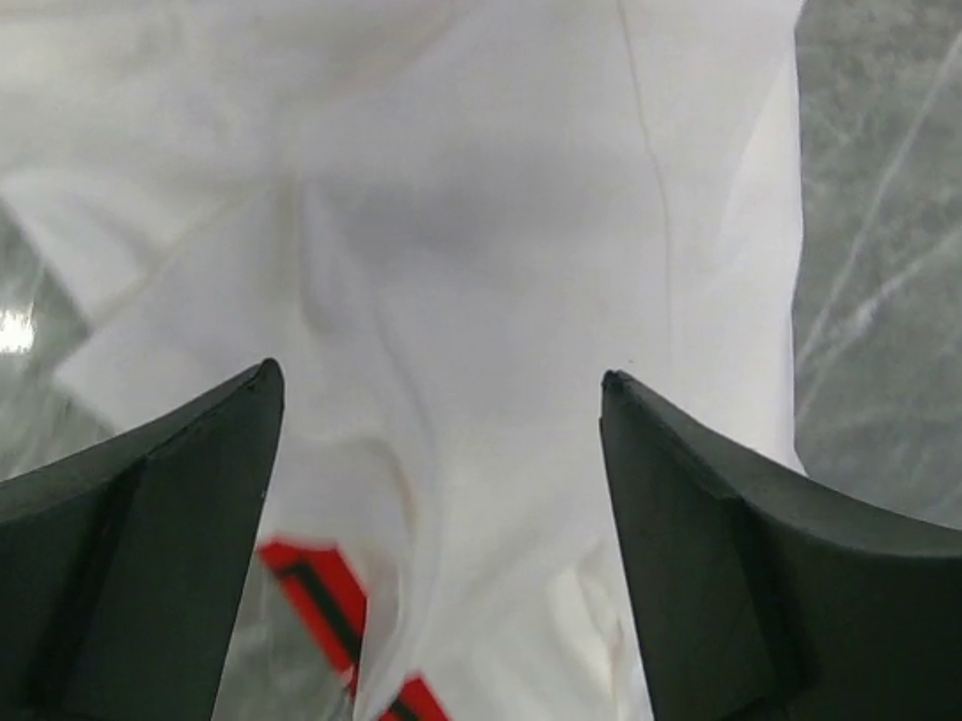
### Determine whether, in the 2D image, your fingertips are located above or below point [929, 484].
Above.

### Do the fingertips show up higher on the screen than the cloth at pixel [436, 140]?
No.

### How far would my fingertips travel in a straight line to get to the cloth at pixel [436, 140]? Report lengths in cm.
About 9.1 centimetres.

